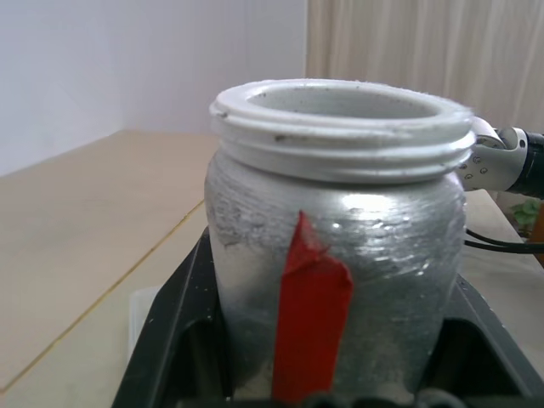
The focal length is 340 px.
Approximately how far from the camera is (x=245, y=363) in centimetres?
6.2

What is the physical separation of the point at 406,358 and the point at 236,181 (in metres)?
0.043

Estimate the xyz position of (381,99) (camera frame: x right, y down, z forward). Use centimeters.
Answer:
(2.3, -2.2, 6.9)

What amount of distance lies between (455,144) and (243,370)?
5.5cm

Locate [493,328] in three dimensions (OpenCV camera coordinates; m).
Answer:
(0.040, 0.022, 0.060)

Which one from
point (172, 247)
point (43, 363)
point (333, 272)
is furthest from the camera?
point (172, 247)

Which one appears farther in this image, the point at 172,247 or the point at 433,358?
the point at 172,247

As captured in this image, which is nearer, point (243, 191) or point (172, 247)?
point (243, 191)

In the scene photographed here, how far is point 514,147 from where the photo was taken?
0.887 feet

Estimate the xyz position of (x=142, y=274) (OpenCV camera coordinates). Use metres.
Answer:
(-0.121, 0.065, 0.312)

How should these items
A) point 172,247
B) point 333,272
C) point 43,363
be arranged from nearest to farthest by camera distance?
point 333,272 → point 43,363 → point 172,247

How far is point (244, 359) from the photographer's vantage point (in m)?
0.061

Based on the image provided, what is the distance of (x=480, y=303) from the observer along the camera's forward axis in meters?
0.064

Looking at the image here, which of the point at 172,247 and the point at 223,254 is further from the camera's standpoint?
the point at 172,247

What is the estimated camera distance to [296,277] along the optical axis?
0.184 feet

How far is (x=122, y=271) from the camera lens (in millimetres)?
319

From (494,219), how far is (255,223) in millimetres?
398

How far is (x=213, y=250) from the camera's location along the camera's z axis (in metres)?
0.061

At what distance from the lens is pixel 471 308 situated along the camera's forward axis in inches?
2.48

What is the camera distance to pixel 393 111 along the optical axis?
6.8 cm

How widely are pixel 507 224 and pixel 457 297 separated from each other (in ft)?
1.187

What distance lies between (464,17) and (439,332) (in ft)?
3.814

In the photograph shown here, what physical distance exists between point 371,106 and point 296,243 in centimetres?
3.5
